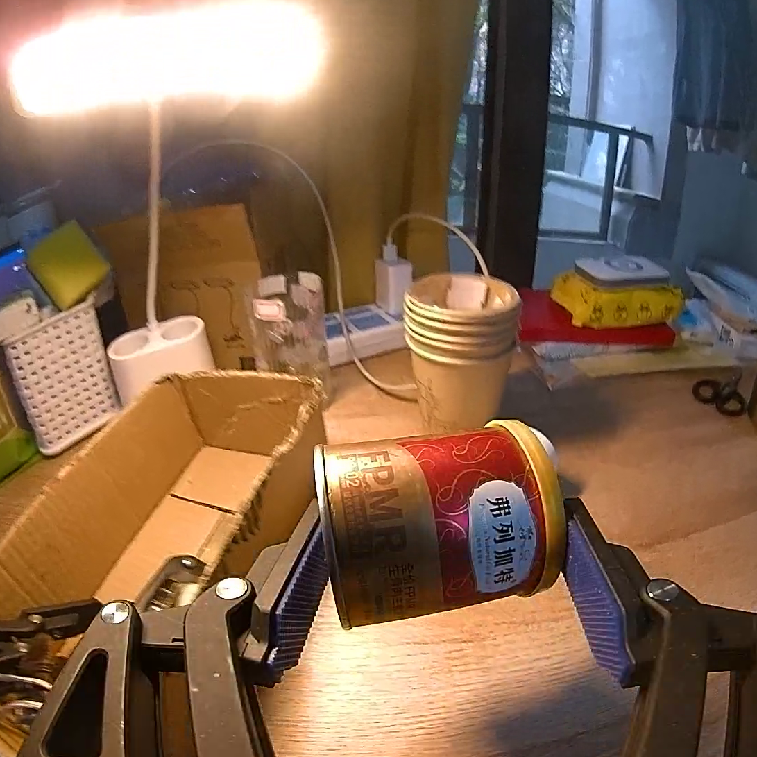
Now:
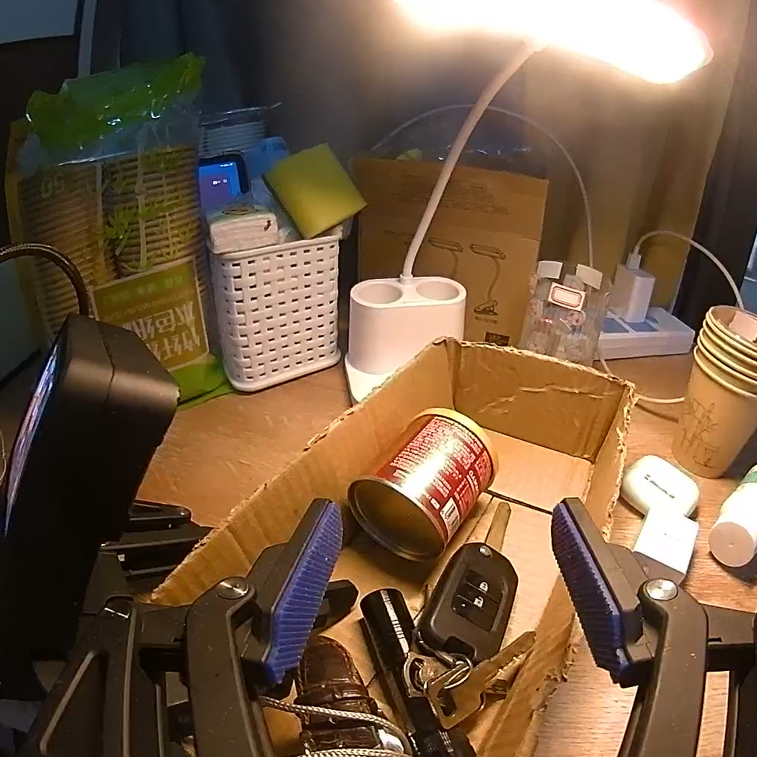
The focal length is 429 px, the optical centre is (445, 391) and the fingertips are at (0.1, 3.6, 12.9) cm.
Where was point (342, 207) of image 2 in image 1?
[89, 275]
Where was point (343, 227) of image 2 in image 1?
[97, 292]
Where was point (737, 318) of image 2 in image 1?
[456, 285]
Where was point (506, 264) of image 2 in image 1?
[236, 290]
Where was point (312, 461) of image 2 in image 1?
[50, 502]
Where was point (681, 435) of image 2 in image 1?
[421, 417]
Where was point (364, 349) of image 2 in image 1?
[128, 398]
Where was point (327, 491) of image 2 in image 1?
[71, 525]
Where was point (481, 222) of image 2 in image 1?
[204, 257]
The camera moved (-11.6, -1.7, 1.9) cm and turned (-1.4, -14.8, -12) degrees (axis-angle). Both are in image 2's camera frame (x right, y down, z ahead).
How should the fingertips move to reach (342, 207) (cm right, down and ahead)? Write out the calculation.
In image 1: (89, 275)
Lens distortion: too large to triangulate
Estimated depth ≈ 29.1 cm
Right of the camera ≈ -7.6 cm
Down from the camera ≈ -13.7 cm
Offset = (right, down, depth) − fingertips = (-7.6, -13.7, 29.1) − (0.1, 3.6, 12.9) = (-7.7, -17.3, 16.2) cm
Between the fingers? no
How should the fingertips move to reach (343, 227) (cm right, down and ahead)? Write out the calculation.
In image 1: (97, 292)
Lens distortion: too large to triangulate
Estimated depth ≈ 31.1 cm
Right of the camera ≈ -8.0 cm
Down from the camera ≈ -12.9 cm
Offset = (right, down, depth) − fingertips = (-8.0, -12.9, 31.1) − (0.1, 3.6, 12.9) = (-8.1, -16.5, 18.2) cm
Between the fingers? no
